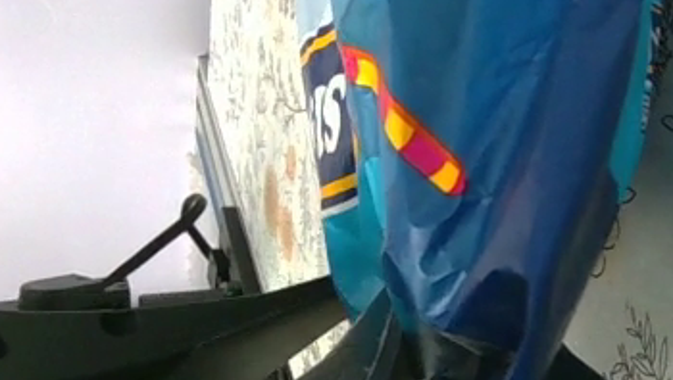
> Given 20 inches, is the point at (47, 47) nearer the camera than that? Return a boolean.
false
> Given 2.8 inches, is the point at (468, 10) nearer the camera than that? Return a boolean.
false
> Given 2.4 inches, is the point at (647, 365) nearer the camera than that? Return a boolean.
false
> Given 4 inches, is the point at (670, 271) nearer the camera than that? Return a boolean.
false
